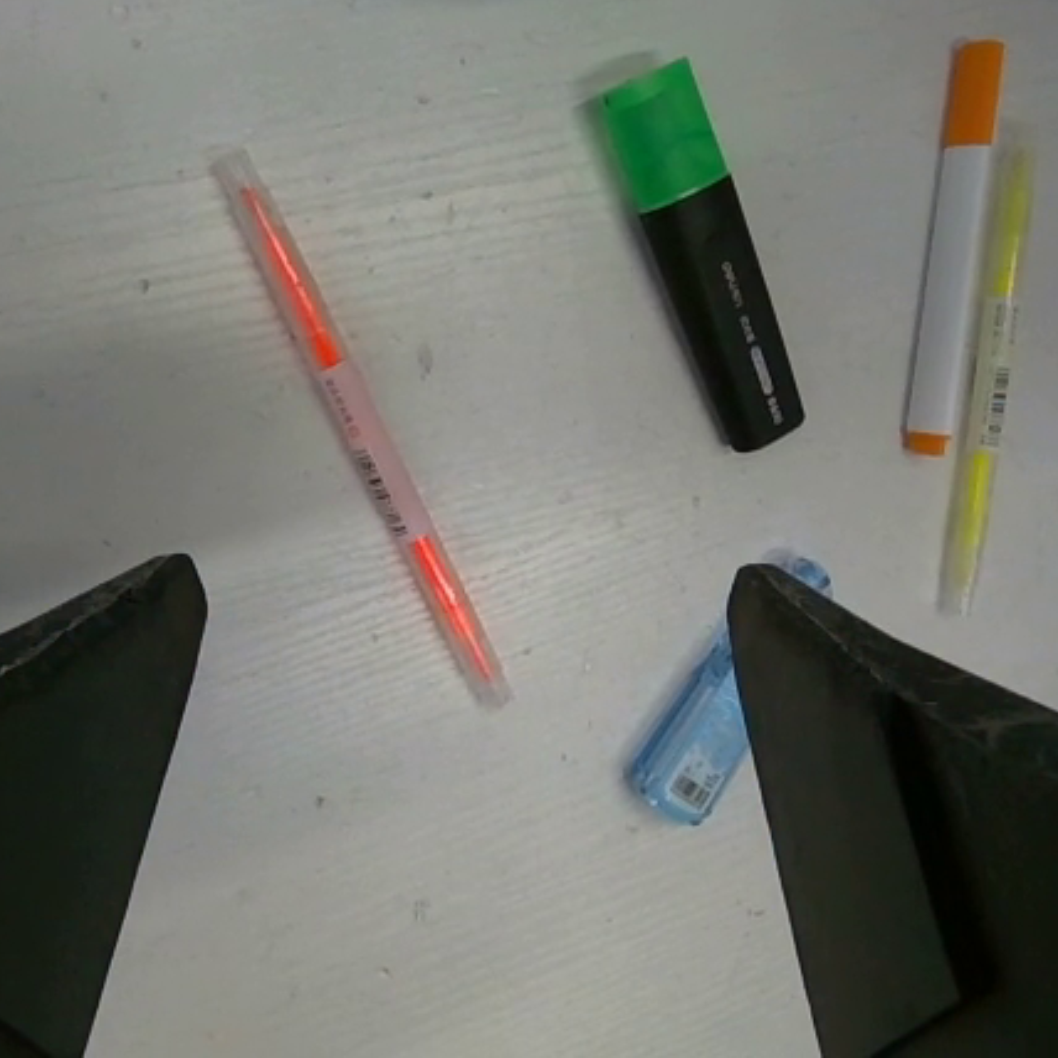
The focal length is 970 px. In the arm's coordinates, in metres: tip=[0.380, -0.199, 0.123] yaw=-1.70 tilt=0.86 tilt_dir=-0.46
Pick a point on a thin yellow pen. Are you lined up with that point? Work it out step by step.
Thin yellow pen: pixel (1017, 174)
Spot straight below the gripper: (333, 508)
Gap right in the image ≈ 0.210 m
Gap up in the image ≈ 0.098 m
Image right, in the arm's axes = (cos(yaw), sin(yaw)) = (cos(-1.70), sin(-1.70)) = (-0.129, -0.992)
Image up, in the arm's axes = (-sin(yaw), cos(yaw)) = (0.992, -0.129)
Move = gap right × image right + gap up × image up = 0.210 × (-0.129, -0.992) + 0.098 × (0.992, -0.129) = (0.070, -0.221) m
New position = tip + move = (0.380, -0.199) + (0.070, -0.221) = (0.450, -0.420) m
Distance to move = √(0.070² + (-0.221)²) = 0.232 m
Lined up (within 0.02 m)? 0.232 ≥ 0.02, so no
